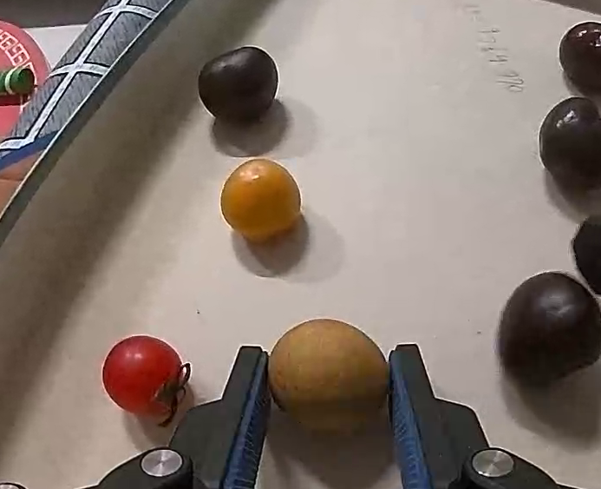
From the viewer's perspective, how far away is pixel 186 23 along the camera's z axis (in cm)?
18.5

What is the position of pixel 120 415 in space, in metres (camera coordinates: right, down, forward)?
(-0.048, 0.046, 0.133)

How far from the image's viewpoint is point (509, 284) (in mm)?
139

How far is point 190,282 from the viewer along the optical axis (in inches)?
5.96

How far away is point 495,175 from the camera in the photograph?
0.16 m

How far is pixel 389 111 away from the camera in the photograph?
0.583ft

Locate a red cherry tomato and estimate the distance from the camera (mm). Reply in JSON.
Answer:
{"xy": [143, 372], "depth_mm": 120}

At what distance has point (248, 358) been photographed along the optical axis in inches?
4.52

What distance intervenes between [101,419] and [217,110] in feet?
0.34

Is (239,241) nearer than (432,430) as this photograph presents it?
No

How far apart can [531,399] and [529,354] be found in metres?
0.01

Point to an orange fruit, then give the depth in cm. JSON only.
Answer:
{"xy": [260, 200], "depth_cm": 14.3}

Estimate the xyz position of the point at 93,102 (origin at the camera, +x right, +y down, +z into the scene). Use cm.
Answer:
(-6.5, -4.4, 15.5)

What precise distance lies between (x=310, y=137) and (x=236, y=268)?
5.3 cm

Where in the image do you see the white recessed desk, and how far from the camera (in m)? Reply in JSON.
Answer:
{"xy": [411, 47], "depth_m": 0.196}

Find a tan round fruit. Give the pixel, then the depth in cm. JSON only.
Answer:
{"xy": [329, 372], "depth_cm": 10.7}

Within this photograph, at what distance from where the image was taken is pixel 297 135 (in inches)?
6.93

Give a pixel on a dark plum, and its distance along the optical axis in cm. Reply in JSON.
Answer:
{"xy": [552, 327], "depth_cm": 11.3}

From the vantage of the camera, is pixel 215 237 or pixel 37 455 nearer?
pixel 37 455

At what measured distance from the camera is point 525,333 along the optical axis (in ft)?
0.38

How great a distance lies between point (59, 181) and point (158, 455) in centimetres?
9.7

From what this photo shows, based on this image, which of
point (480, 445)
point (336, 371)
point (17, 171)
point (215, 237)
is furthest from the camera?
point (17, 171)
